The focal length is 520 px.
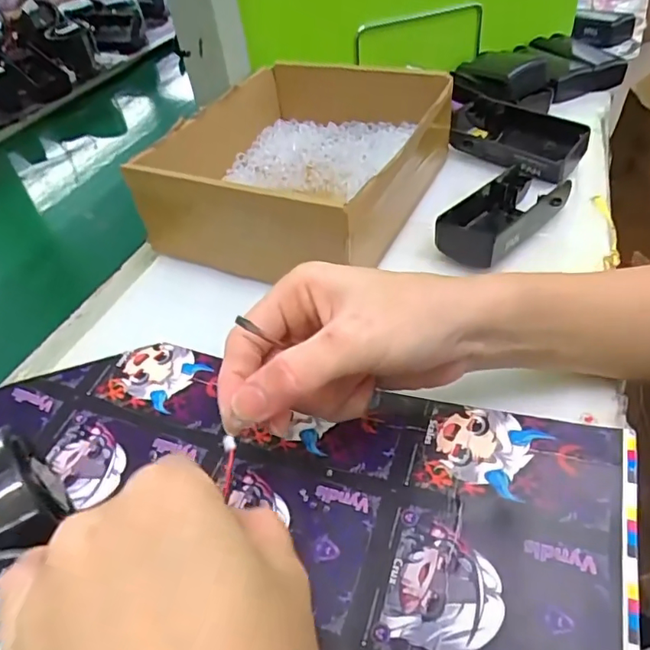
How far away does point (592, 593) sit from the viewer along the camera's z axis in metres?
0.191

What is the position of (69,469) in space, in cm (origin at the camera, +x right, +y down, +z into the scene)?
(-13.0, 7.3, 26.3)

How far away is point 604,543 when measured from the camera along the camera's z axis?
0.662 ft

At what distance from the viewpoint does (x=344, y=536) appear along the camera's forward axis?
22.5 centimetres

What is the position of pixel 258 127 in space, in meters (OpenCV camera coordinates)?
(-0.061, -0.180, 0.472)

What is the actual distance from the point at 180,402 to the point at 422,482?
138mm

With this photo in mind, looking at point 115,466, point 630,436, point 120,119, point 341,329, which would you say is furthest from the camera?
point 120,119

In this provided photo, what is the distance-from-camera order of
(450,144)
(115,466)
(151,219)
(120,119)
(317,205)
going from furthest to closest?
(120,119), (450,144), (151,219), (317,205), (115,466)

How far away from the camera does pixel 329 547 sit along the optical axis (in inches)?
8.77

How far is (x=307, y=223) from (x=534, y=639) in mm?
229

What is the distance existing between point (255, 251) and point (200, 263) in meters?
0.053

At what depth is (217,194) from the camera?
1.037ft

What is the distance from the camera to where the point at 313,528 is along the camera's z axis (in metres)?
0.229

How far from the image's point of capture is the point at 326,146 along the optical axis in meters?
0.465

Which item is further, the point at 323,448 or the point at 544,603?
the point at 323,448

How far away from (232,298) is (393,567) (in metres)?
0.212

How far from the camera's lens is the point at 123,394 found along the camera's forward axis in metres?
0.291

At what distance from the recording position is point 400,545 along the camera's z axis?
0.713ft

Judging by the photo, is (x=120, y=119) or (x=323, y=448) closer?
(x=323, y=448)

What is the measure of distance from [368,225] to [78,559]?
24.6 centimetres

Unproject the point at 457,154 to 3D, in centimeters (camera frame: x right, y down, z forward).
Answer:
(11.5, -14.7, 44.6)

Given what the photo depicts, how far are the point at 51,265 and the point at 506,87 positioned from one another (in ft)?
2.081

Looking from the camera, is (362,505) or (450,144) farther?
(450,144)
